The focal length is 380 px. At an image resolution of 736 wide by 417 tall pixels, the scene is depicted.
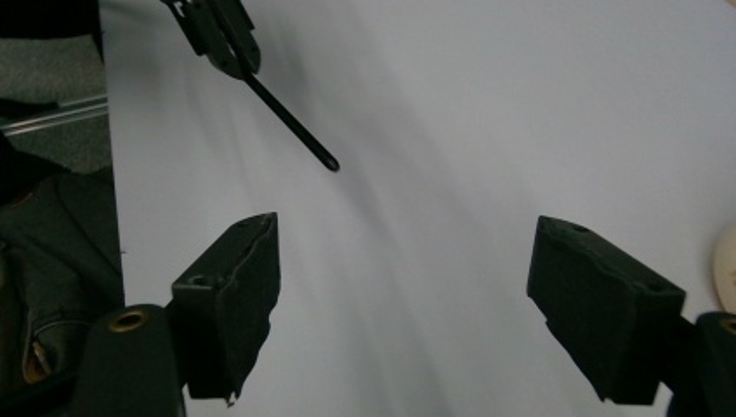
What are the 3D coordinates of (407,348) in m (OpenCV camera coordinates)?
(0.020, 0.068, 0.183)

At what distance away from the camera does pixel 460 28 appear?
298 millimetres

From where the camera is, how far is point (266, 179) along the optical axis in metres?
0.230

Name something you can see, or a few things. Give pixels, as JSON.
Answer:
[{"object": "rod", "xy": [289, 122]}]

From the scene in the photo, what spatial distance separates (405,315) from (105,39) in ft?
1.018

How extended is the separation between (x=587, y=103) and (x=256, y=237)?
26.2 centimetres

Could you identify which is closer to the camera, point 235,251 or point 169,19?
point 235,251

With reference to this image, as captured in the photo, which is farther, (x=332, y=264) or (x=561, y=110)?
(x=561, y=110)

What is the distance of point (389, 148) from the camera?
0.241 meters

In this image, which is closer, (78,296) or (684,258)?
(684,258)

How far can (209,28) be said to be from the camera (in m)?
0.176

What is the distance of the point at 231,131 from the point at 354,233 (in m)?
0.111

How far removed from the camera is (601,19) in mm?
304

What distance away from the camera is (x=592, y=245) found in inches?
3.21

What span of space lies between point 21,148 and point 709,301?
133.7cm

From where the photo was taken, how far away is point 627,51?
28.6 centimetres

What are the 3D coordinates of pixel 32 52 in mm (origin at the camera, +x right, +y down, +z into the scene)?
(-990, -464, 1110)

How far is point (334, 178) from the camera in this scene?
23.0 centimetres
